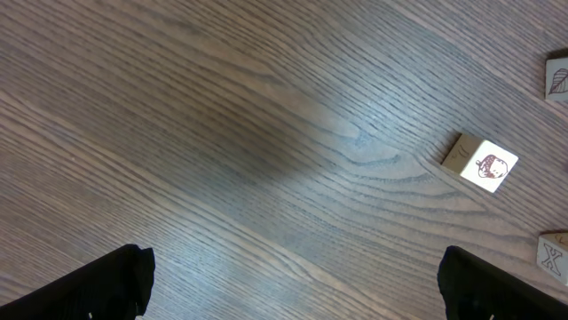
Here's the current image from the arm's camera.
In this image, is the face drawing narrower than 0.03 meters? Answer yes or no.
Yes.

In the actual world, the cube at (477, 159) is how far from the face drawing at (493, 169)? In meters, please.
0.014 meters.

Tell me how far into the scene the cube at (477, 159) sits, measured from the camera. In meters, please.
0.206 meters.

